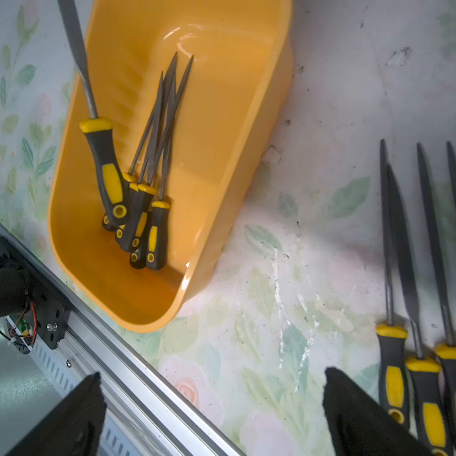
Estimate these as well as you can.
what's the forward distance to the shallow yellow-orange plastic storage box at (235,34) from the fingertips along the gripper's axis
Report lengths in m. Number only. 0.196
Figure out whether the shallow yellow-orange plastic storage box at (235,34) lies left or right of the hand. right
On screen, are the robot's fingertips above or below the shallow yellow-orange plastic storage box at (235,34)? below
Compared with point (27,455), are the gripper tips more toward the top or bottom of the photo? top
